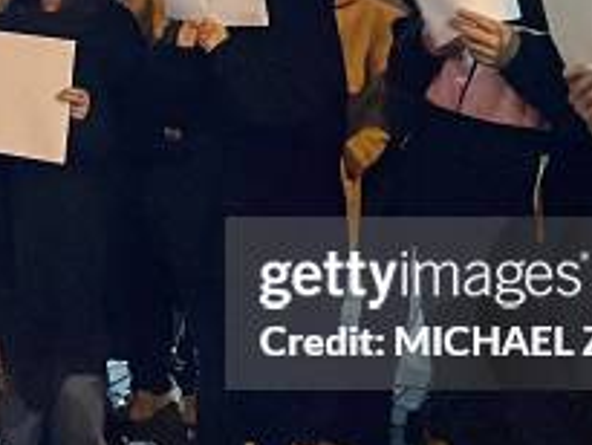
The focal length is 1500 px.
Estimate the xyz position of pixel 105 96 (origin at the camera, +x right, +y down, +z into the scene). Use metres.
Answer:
(-0.59, -0.39, 4.69)

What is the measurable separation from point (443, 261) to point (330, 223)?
0.53m

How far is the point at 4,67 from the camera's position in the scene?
452cm

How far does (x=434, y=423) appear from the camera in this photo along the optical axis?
469cm

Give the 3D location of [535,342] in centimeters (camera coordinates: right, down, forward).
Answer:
(61, 30, 402)

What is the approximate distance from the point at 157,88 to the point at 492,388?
53.2 inches

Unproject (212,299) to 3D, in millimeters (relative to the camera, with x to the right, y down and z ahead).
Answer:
(-258, 236, 4664)

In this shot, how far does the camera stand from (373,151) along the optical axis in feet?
16.7

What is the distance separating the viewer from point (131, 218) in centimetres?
501

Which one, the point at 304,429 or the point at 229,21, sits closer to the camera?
the point at 229,21

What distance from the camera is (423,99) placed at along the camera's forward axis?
14.4ft

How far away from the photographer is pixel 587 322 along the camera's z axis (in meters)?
4.03

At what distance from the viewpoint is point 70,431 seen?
4.96 metres

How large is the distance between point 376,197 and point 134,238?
845 mm

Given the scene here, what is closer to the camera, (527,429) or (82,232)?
(527,429)

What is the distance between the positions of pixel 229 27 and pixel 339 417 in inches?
59.4

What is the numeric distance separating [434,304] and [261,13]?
3.14ft

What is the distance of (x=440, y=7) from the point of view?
3699 mm

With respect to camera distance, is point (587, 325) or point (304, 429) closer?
point (587, 325)

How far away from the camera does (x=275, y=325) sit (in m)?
4.77

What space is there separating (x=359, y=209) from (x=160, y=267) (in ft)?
2.38
